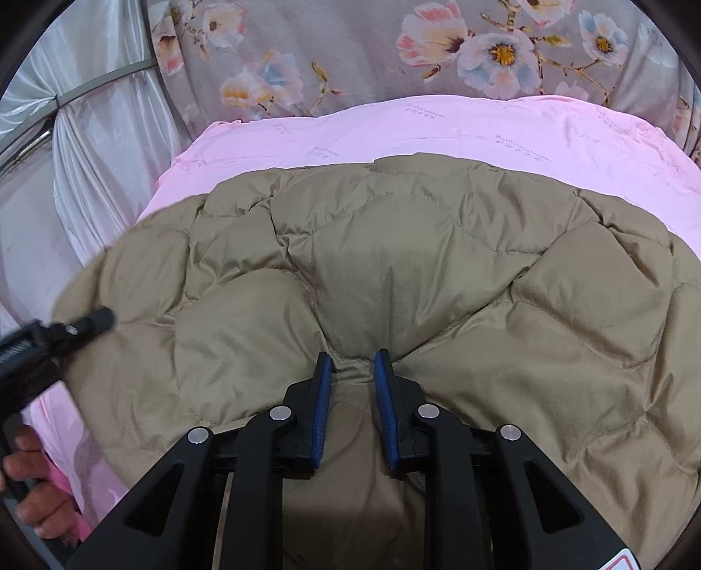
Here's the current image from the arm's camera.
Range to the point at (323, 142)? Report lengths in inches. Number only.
19.3
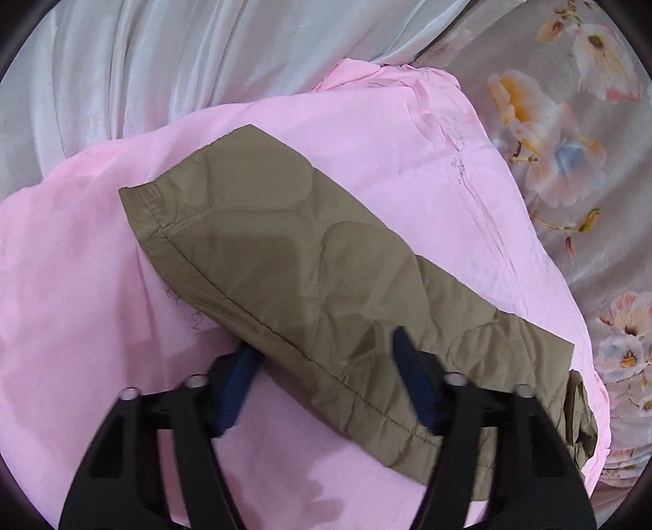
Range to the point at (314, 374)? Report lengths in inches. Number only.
4.3
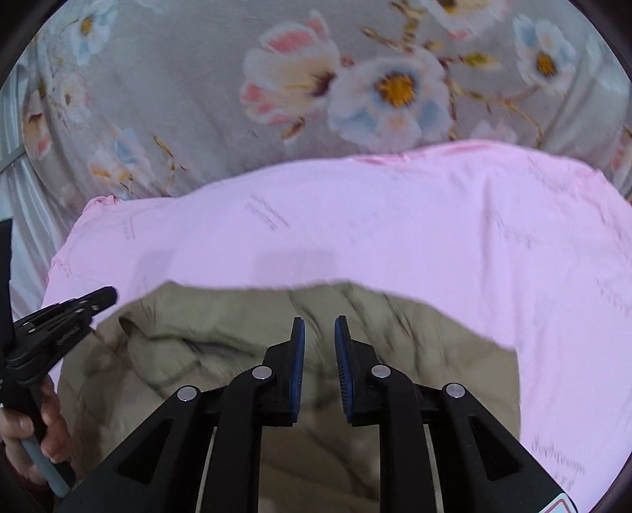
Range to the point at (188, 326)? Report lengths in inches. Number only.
7.9
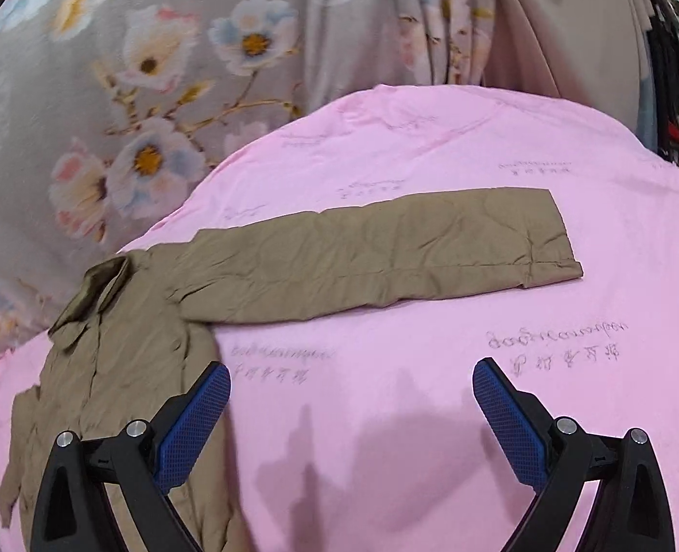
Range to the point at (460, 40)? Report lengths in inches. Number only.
18.1
